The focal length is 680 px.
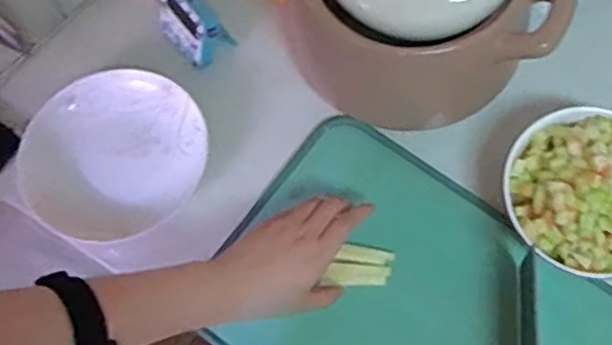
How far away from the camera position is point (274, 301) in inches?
21.45

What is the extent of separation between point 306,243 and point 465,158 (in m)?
0.204

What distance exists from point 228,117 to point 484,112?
26.5 cm

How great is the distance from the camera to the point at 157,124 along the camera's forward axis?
694 millimetres

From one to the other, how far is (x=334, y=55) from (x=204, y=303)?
0.269 meters

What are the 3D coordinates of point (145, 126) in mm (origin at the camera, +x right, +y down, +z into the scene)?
(-151, -46, 695)

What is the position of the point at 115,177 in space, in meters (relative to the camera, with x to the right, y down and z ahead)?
(-0.177, 0.004, 0.691)

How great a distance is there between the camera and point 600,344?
1.883 feet

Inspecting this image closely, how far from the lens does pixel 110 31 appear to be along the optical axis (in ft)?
2.468

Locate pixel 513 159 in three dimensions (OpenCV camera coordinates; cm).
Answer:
(18.2, -1.1, 57.3)

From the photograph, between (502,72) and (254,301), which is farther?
(502,72)

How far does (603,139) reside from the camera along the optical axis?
0.559 m

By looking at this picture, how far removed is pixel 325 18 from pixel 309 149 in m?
0.128

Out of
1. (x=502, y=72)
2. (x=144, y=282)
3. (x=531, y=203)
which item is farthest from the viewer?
(x=502, y=72)

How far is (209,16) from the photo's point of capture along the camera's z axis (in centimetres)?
66.9

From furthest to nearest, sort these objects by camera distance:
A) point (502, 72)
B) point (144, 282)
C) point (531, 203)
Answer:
point (502, 72) > point (531, 203) > point (144, 282)

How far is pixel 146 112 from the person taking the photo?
696mm

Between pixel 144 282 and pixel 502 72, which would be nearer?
pixel 144 282

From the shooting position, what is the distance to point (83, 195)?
2.273 feet

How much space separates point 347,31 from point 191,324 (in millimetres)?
297

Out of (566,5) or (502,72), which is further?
(502,72)

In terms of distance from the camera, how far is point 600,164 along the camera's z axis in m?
0.535

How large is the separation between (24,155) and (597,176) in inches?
20.83
